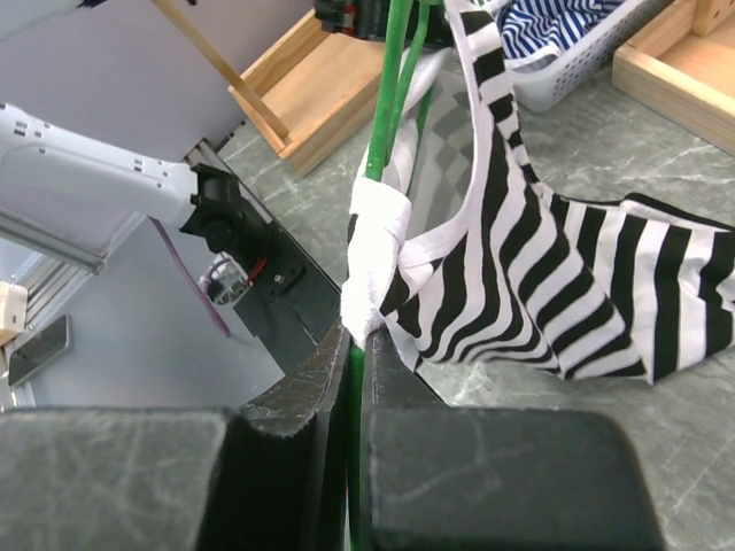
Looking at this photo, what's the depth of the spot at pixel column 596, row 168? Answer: Approximately 19.9 in
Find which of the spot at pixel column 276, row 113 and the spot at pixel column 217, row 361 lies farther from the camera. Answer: The spot at pixel column 276, row 113
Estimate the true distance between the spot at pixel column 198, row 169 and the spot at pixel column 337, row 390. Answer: Approximately 20.6 in
